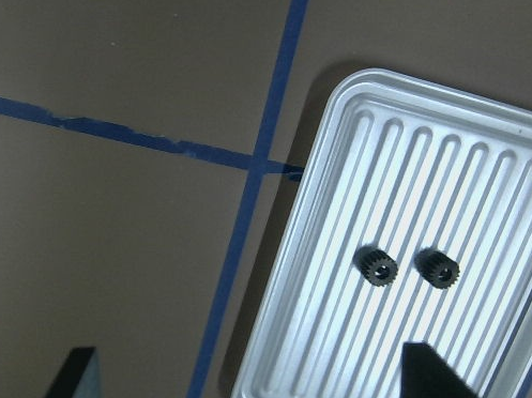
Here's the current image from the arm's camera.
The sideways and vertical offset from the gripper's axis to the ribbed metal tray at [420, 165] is 12.2 centimeters right and 4.7 centimeters up.
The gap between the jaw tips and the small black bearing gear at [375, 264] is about 18.4 centimeters.
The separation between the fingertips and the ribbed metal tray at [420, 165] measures 21.0 centimeters.
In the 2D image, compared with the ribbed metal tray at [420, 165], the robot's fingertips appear lower.
